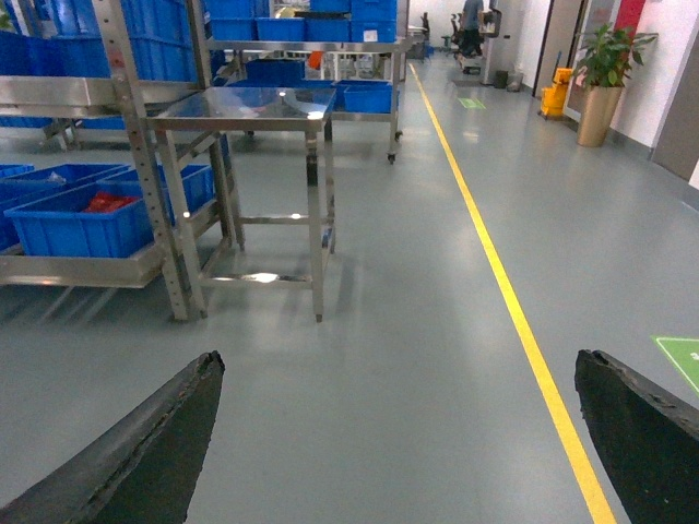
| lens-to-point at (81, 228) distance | 1.4 m |
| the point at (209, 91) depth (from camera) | 1.8 m |
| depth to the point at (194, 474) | 0.1 m |
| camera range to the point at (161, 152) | 1.4 m |
